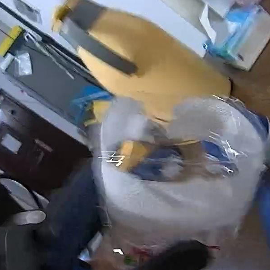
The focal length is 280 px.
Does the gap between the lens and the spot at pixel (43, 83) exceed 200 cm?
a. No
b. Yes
b. Yes
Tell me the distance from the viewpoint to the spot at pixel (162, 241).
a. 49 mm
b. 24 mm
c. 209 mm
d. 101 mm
d. 101 mm
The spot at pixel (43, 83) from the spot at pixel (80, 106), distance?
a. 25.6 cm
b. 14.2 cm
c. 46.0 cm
c. 46.0 cm
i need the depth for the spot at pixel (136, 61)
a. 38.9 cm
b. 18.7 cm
a. 38.9 cm
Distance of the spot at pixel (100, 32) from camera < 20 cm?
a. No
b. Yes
a. No
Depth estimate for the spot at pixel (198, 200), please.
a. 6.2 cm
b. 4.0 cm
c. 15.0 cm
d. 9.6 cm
d. 9.6 cm
